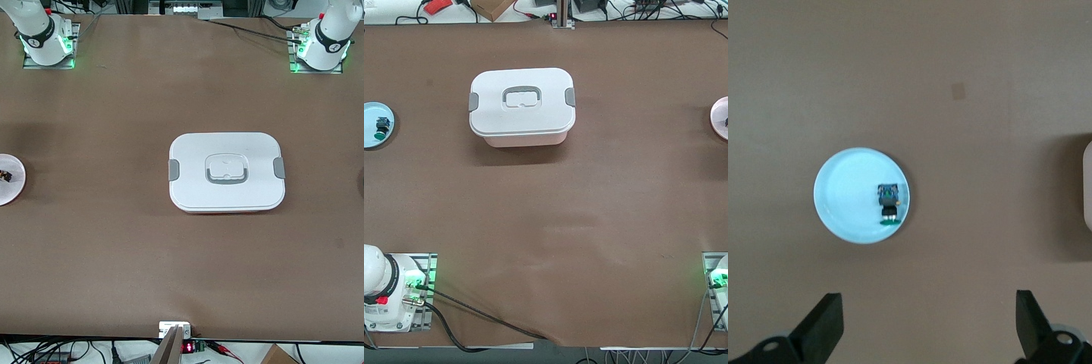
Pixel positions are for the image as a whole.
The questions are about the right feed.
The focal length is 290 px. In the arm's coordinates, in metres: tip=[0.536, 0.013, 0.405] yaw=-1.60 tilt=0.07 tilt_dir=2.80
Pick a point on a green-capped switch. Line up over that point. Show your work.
Green-capped switch: at (890, 203)
Where the gripper would land: (948, 185)
Gap right in the image ≈ -0.110 m
Gap up in the image ≈ -0.028 m
Image right, in the arm's axes = (cos(yaw), sin(yaw)) = (cos(-1.60), sin(-1.60)) = (-0.029, -1.000)
Image up, in the arm's axes = (-sin(yaw), cos(yaw)) = (1.000, -0.029)
Move = gap right × image right + gap up × image up = -0.110 × (-0.029, -1.000) + (-0.028) × (1.000, -0.029) = (-0.025, 0.111) m
New position = tip + move = (0.536, 0.013) + (-0.025, 0.111) = (0.511, 0.124) m
Length of the move = √((-0.025)² + 0.111²) = 0.114 m
Lined up before the move (within 0.02 m)? 0.114 ≥ 0.02, so no
